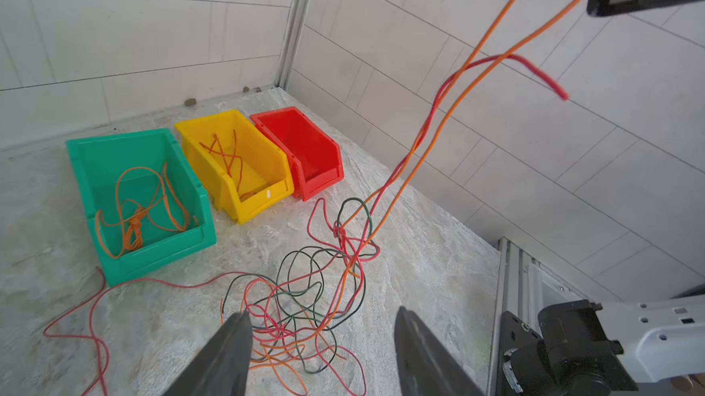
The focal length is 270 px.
1. find the forward offset of the red bin at [322, 176] from the fingertips along the approach axis
0.380 m
2. find the forward offset of the green bin at [159, 257] from the fingertips along the approach axis
0.178 m
3. find the forward offset of the yellow bin at [260, 203] from the fingertips along the approach axis
0.287 m
